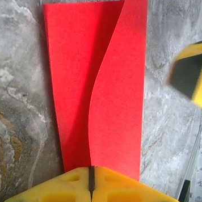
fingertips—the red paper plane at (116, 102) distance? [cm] approx 3.7 cm
